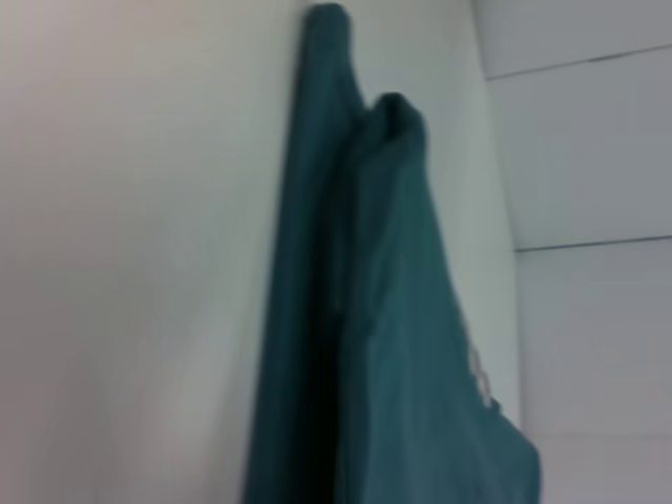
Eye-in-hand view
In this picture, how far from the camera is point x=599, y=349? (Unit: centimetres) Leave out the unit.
103.7

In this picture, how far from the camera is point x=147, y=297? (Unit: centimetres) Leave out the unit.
14.9

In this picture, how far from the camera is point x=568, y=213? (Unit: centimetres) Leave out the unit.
113.3

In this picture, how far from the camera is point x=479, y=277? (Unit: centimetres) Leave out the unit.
70.4

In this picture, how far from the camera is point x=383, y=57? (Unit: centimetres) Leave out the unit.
39.2

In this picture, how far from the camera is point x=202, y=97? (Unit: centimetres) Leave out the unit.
18.3

